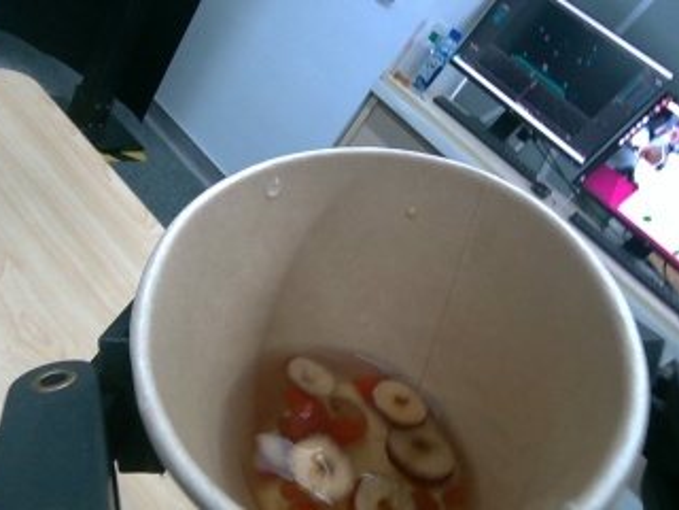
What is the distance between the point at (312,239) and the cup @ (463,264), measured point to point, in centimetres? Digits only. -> 3.6
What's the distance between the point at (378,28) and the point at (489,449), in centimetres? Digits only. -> 144.6
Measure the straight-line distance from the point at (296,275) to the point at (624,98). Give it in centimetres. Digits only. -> 167.8
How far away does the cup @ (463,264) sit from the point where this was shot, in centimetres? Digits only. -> 10.9
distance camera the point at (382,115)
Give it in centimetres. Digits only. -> 143.9
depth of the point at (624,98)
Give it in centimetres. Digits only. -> 145.6
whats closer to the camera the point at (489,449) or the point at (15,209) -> point at (489,449)
